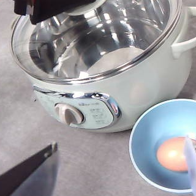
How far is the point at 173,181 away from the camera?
0.337 metres

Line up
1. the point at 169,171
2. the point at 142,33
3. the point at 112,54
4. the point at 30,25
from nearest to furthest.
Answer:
1. the point at 169,171
2. the point at 30,25
3. the point at 142,33
4. the point at 112,54

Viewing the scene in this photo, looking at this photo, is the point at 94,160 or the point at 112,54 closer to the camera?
the point at 94,160

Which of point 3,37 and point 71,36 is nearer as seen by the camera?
point 71,36

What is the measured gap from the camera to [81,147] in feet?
1.387

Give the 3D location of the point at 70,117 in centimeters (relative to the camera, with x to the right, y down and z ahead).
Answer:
(-3.5, 2.6, 36.0)

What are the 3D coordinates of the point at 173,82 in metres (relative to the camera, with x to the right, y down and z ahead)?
(0.100, -0.021, 0.360)

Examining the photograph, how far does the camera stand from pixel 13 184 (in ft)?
0.299

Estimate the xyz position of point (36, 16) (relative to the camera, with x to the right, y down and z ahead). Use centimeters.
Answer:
(-7.4, -9.8, 34.2)

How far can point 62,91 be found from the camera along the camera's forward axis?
0.336 metres

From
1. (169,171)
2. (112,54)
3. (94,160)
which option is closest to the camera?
(169,171)

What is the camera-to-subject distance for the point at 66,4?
0.340 meters

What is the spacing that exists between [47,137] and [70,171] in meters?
0.078

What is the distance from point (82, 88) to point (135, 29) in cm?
19.7

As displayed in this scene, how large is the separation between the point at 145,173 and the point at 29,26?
275 mm

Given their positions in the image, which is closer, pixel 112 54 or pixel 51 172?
pixel 51 172

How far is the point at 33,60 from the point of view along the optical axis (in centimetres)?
38.8

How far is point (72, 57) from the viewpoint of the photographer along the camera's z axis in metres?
0.468

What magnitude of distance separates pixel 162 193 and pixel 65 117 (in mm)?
155

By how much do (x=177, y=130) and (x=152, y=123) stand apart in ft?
0.124

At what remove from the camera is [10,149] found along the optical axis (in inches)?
18.28

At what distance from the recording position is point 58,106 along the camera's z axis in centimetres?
35.6

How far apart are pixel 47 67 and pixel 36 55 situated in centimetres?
2.3
